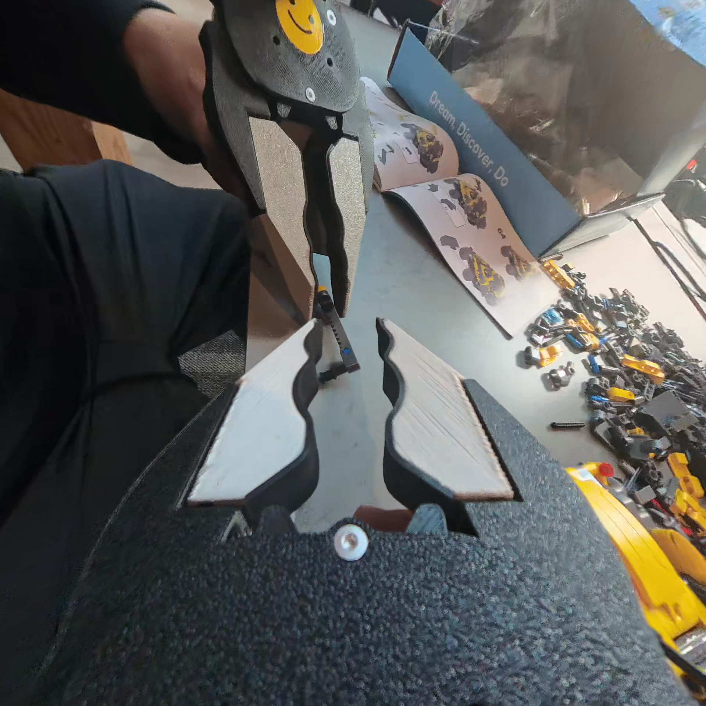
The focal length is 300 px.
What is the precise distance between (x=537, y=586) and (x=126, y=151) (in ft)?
3.989

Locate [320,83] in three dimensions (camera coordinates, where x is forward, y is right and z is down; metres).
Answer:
(0.150, -0.016, -0.136)

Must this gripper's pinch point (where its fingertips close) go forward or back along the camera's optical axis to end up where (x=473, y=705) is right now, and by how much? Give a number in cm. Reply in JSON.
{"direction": "back", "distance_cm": 11.6}

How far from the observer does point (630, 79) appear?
0.876 feet

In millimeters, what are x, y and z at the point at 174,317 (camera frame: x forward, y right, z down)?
(317, -191, -38)

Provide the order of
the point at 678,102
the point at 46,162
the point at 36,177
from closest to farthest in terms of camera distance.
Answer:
the point at 678,102
the point at 36,177
the point at 46,162

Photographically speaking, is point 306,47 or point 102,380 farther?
point 102,380

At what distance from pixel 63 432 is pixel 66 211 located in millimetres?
215

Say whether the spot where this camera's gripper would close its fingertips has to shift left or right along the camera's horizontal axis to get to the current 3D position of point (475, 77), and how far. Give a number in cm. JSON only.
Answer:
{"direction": "right", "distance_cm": 14.1}

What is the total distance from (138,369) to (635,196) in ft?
1.784

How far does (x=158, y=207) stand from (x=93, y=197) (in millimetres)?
55

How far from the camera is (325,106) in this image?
15.3cm

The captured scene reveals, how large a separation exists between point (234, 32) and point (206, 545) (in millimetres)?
182

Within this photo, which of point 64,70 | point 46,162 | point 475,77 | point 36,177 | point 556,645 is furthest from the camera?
point 46,162

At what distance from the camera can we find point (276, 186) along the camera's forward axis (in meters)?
0.146

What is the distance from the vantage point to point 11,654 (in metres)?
0.152

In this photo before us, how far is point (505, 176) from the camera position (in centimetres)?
31.9

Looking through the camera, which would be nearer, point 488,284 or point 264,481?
point 264,481

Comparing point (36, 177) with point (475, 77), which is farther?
point (475, 77)

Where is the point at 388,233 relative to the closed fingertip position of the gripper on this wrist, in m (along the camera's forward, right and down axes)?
(0.108, 0.032, -0.091)

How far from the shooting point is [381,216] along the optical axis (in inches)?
10.57

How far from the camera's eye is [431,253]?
0.268 meters

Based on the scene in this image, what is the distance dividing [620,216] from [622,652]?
44.1 centimetres

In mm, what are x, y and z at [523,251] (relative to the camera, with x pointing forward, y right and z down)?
(320, 184, -110)

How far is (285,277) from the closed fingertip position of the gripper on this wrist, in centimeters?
4.8

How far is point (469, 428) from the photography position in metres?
0.079

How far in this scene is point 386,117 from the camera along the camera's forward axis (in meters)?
0.337
